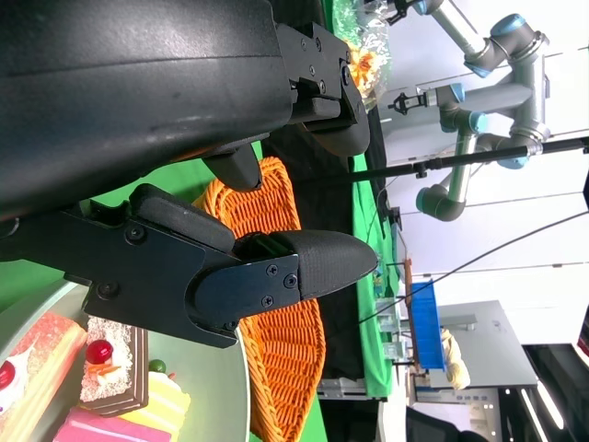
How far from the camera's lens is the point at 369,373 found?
103.1 cm

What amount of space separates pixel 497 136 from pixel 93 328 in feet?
6.007

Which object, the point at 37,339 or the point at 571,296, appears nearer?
the point at 37,339

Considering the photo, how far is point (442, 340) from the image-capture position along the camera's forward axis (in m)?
1.094

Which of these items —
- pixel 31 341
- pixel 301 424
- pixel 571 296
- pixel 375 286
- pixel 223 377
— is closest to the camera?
pixel 31 341

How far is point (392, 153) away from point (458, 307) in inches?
34.38

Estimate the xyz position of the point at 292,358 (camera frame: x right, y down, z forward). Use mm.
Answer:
(-11, 180, 476)

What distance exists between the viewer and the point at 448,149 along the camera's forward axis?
191.0cm

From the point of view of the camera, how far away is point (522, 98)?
151.9cm

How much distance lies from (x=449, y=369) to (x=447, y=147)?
1224 mm

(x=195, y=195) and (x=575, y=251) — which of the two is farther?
(x=575, y=251)

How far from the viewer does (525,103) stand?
1.524 metres

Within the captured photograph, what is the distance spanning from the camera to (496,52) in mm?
1454

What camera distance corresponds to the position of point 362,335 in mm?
1010

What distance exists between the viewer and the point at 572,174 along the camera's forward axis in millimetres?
1813

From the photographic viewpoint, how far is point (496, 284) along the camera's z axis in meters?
1.968

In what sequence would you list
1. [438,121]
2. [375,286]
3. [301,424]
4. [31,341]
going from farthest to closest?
[438,121], [375,286], [301,424], [31,341]

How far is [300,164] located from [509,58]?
1.174 metres

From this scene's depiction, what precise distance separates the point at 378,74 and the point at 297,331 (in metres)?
0.700

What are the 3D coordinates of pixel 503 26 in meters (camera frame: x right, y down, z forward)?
(0.816, -0.785, 1.428)

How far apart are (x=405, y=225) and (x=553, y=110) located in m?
0.917

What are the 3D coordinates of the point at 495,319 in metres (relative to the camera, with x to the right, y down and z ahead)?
(0.813, 0.409, 1.491)

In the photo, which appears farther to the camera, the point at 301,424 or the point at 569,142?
the point at 569,142
